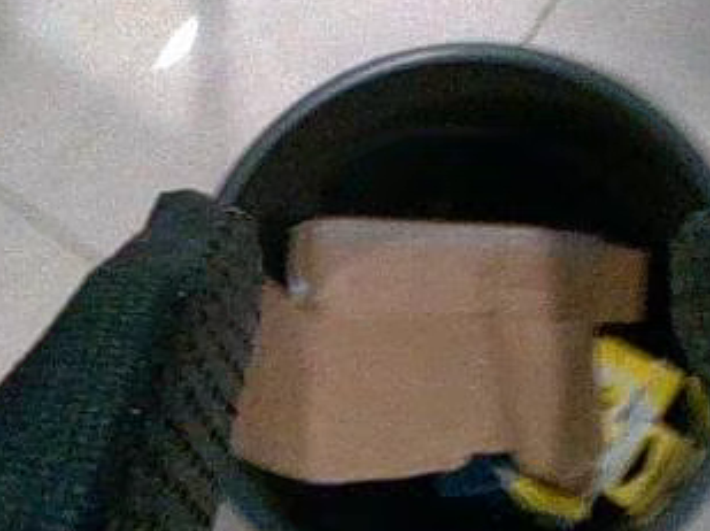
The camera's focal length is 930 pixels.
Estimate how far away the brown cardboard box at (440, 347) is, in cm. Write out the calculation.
True size ~ 13.1 cm
Edge pixels: (435, 471), (446, 223)
Size in pixels = sqrt((446 - 435)**2 + (471 - 223)**2) = 248 px
Distance from the camera = focal length * true size / size in pixels = 930 * 13.1 / 248 = 49.1 cm
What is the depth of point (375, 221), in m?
0.505
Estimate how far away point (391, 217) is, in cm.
53.9
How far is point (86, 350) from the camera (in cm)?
6.8
